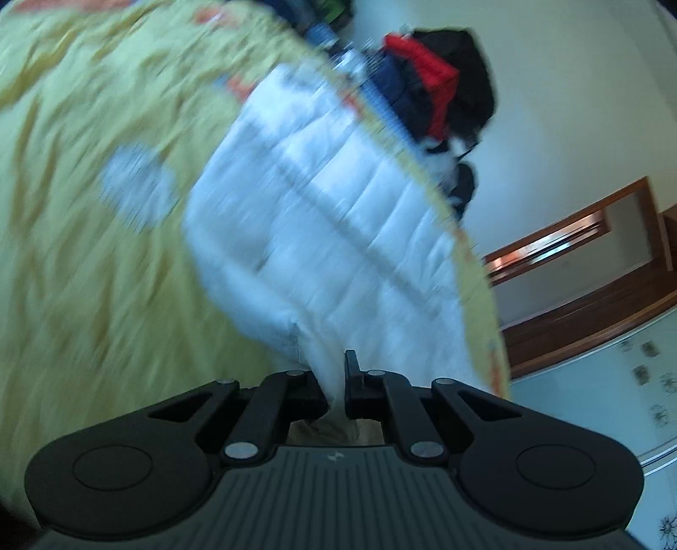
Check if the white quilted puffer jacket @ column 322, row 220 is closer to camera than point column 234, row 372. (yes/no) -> no
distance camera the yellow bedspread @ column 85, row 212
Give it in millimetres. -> 150
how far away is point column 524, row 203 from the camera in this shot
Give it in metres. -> 2.052
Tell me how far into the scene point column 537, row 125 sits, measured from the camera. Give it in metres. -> 1.761
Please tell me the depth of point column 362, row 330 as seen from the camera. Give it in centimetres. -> 31.2
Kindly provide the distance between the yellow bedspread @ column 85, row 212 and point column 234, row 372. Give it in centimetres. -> 14.6
